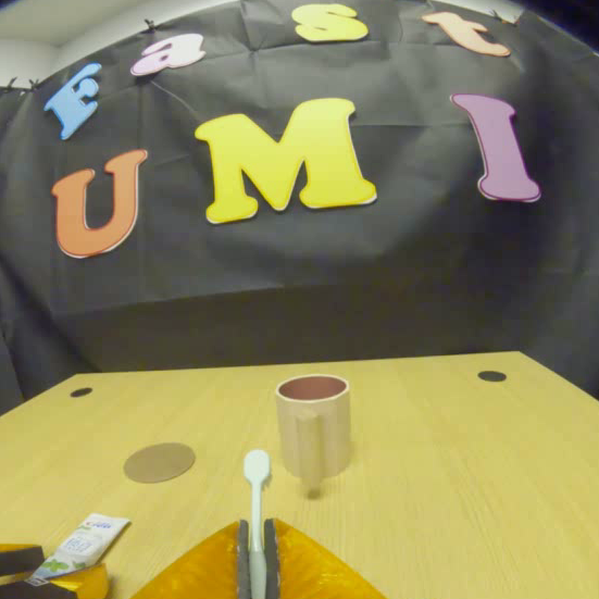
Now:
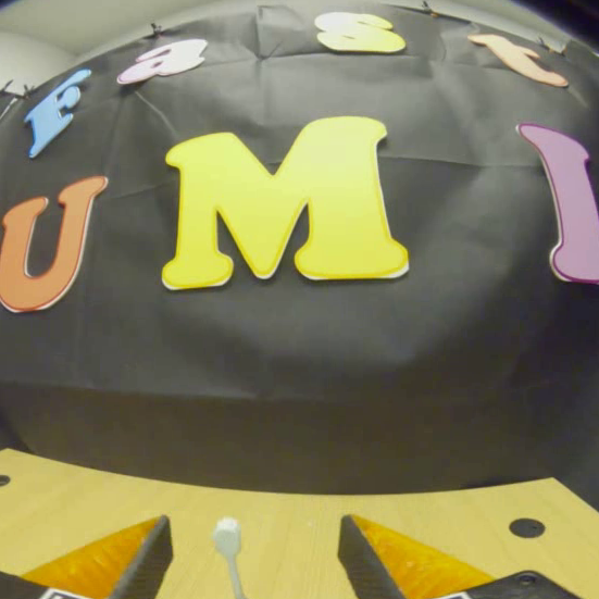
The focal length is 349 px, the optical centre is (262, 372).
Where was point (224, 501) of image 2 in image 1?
[264, 374]
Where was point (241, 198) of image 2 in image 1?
[257, 159]
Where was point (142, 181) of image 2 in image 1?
[177, 151]
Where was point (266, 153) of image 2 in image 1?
[270, 128]
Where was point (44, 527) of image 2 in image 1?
[135, 402]
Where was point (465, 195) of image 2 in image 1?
[414, 146]
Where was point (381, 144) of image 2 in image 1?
[351, 116]
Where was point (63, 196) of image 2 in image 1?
[109, 166]
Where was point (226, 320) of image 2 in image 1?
[257, 238]
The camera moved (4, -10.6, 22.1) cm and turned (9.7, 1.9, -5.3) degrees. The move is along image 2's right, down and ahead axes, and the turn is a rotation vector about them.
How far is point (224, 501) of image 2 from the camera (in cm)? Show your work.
Same point in image 1: (264, 374)
Lens distortion: too large to triangulate
Estimated depth ≈ 48.7 cm
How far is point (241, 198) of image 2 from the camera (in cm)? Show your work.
Same point in image 1: (257, 159)
Lens distortion: too large to triangulate
Estimated depth ≈ 44.8 cm
